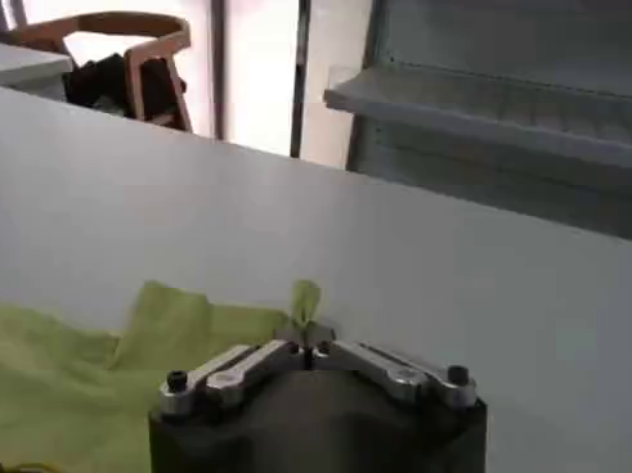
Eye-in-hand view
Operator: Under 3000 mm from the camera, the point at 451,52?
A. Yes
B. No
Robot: A
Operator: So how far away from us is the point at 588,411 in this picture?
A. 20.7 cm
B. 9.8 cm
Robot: A
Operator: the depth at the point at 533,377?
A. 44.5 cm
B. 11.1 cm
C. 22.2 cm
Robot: C
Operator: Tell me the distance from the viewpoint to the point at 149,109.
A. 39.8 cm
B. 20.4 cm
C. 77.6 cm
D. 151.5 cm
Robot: D
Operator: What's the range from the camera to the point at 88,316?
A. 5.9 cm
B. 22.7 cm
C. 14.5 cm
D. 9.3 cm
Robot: B
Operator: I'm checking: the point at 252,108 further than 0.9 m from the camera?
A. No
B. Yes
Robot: B
